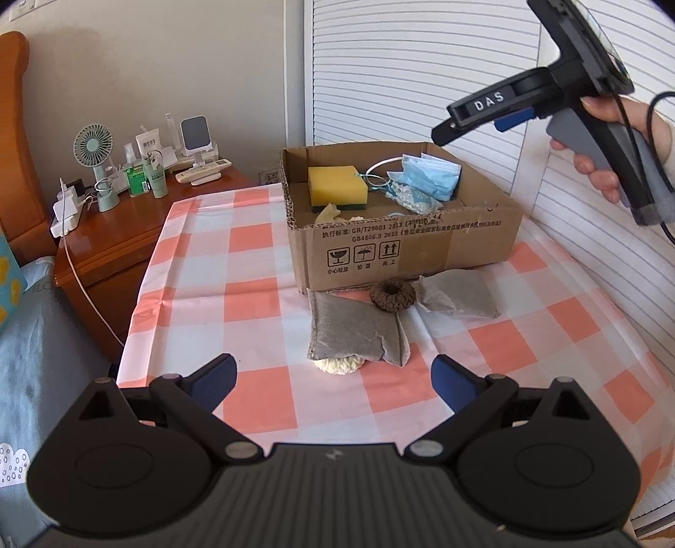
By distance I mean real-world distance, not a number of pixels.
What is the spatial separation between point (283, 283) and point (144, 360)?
157 mm

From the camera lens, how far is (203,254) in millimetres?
353

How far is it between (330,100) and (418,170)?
0.59 m

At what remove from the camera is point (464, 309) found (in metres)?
0.27

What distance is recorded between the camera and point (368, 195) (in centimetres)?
41.5

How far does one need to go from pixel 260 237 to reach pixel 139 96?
2.242 feet

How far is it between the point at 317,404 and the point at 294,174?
35.1 cm

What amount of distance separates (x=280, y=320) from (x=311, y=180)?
0.20m

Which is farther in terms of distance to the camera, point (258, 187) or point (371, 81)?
point (371, 81)

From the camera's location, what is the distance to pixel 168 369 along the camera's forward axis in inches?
9.23

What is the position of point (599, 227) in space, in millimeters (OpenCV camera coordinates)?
(421, -86, 360)

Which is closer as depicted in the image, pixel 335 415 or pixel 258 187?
pixel 335 415

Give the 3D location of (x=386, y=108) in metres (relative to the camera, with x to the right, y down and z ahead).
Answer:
(0.129, -0.426, 0.681)

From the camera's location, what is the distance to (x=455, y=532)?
0.04m

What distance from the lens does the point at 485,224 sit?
0.29 meters

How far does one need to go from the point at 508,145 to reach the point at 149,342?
623mm

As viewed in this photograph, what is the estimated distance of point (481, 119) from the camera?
0.17 m

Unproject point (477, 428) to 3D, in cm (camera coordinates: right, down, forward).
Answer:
(3.4, 3.5, 6.3)

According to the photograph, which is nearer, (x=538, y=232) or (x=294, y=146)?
(x=538, y=232)

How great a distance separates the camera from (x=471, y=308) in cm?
27.2

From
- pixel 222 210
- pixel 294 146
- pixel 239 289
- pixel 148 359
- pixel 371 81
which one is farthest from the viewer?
pixel 294 146

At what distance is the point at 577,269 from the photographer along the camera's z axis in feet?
1.09

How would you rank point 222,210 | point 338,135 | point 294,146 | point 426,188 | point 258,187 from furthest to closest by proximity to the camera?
1. point 294,146
2. point 338,135
3. point 258,187
4. point 222,210
5. point 426,188
